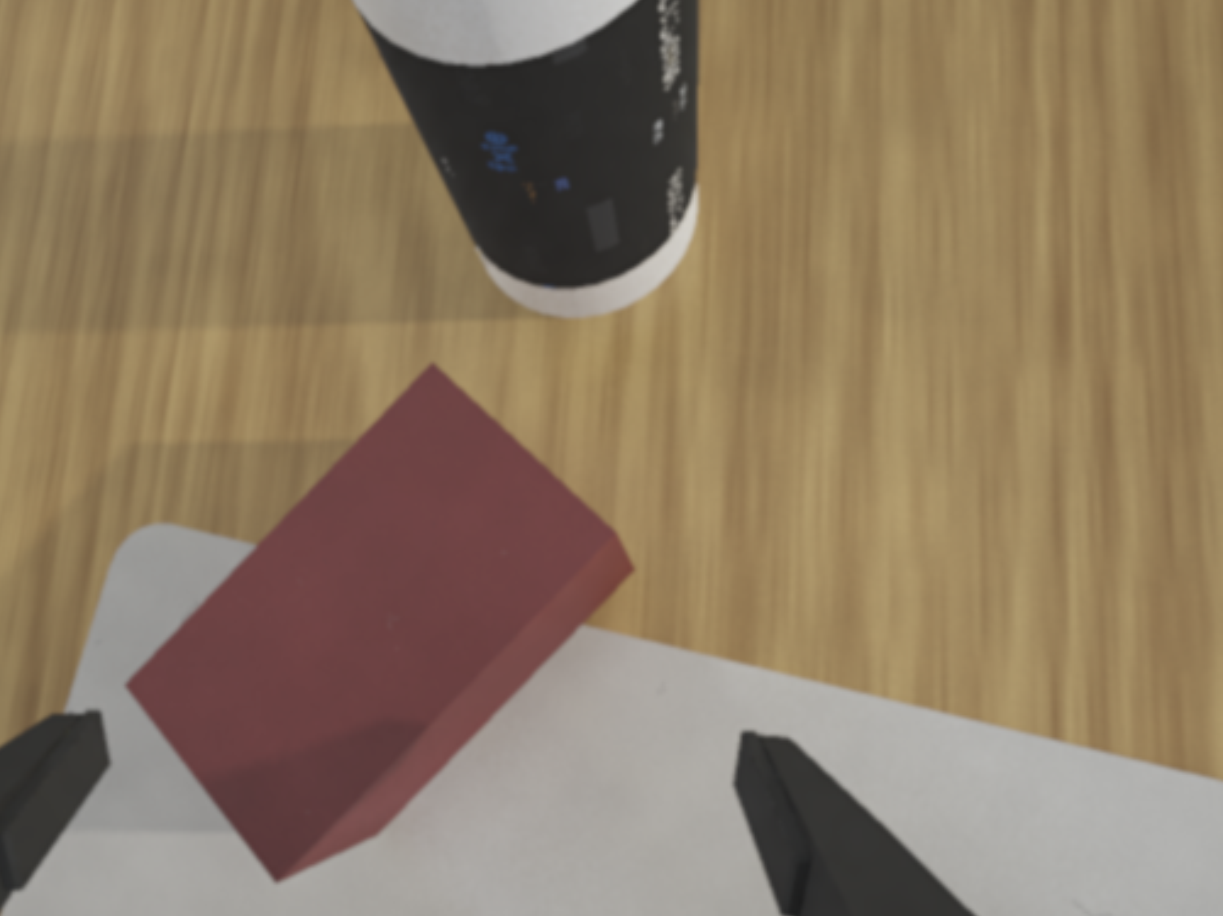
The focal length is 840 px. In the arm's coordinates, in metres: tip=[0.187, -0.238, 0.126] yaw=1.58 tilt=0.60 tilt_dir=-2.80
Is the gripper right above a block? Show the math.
Block: at (377, 628)
Going straight down, the gripper lands at: (535, 719)
Gap right in the image ≈ -0.020 m
Gap up in the image ≈ 0.016 m
Image right, in the arm's axes = (cos(yaw), sin(yaw)) = (cos(1.58), sin(1.58)) = (-0.009, 1.000)
Image up, in the arm's axes = (-sin(yaw), cos(yaw)) = (-1.000, -0.009)
Move = gap right × image right + gap up × image up = -0.020 × (-0.009, 1.000) + 0.016 × (-1.000, -0.009) = (-0.016, -0.020) m
Target = tip + move = (0.187, -0.238) + (-0.016, -0.020) = (0.171, -0.258) m
Length of the move = √((-0.016)² + (-0.020)²) = 0.026 m
Lined up (within 0.02 m)? 0.026 ≥ 0.02, so no
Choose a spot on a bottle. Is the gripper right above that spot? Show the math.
Bottle: at (548, 98)
Going straight down, the gripper lands at: (535, 719)
Gap right in the image ≈ 0.013 m
Gap up in the image ≈ 0.094 m
Image right, in the arm's axes = (cos(yaw), sin(yaw)) = (cos(1.58), sin(1.58)) = (-0.009, 1.000)
Image up, in the arm's axes = (-sin(yaw), cos(yaw)) = (-1.000, -0.009)
Move = gap right × image right + gap up × image up = 0.013 × (-0.009, 1.000) + 0.094 × (-1.000, -0.009) = (-0.094, 0.012) m
Target = tip + move = (0.187, -0.238) + (-0.094, 0.012) = (0.093, -0.226) m
Length of the move = √((-0.094)² + 0.012²) = 0.095 m
Lined up (within 0.02 m)? 0.095 ≥ 0.02, so no
